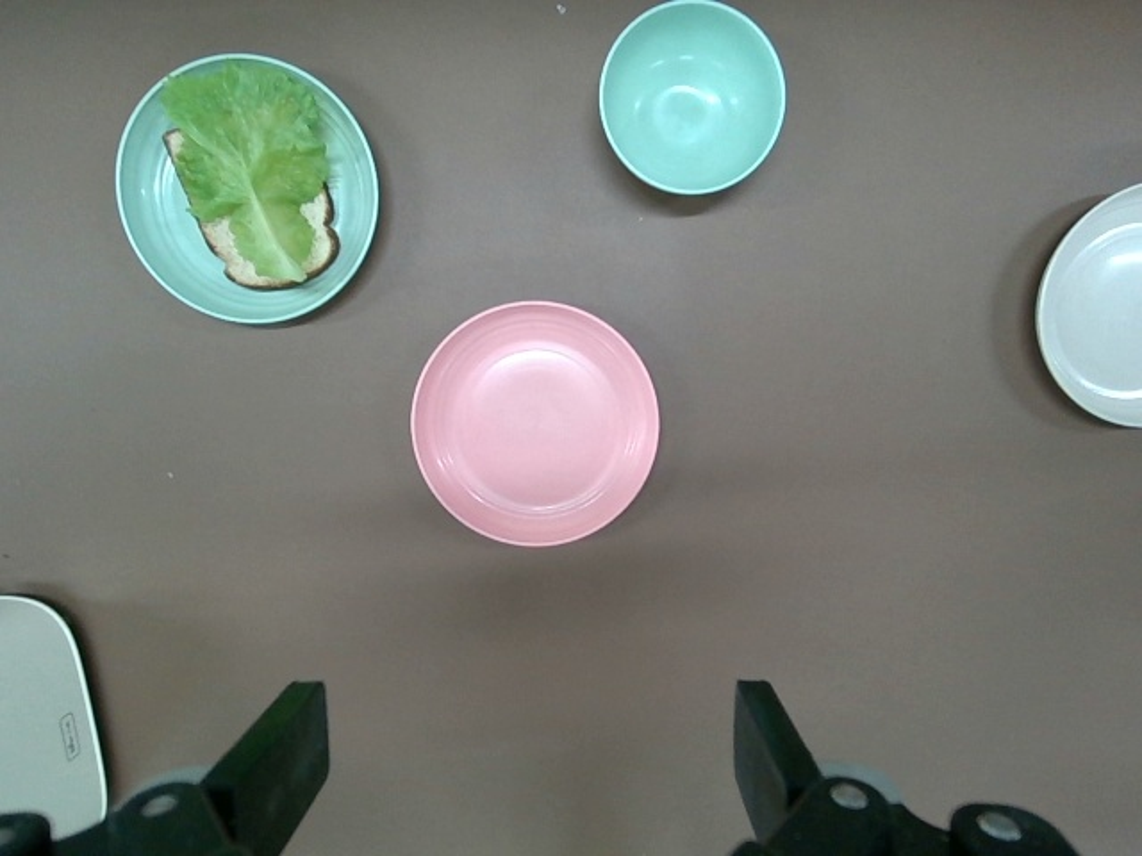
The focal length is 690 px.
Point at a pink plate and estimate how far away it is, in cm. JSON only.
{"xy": [532, 402], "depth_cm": 57.3}
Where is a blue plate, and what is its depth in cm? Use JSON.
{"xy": [165, 236], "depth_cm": 53.9}
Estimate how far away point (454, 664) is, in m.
0.604
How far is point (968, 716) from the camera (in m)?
0.617
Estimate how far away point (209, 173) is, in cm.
52.0
